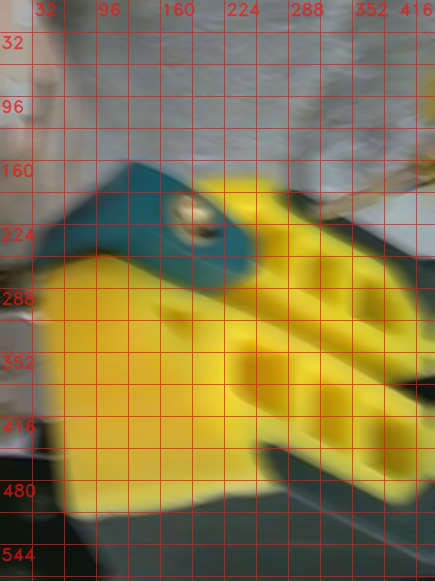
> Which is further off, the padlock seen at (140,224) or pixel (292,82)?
pixel (292,82)
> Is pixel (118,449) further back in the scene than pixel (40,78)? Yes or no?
no
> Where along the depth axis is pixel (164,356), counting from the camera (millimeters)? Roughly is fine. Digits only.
120
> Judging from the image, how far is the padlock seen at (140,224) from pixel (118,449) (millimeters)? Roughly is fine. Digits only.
33
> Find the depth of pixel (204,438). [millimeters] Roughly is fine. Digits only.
121
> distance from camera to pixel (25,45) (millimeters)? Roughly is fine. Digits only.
142
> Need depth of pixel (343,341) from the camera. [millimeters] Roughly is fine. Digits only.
144
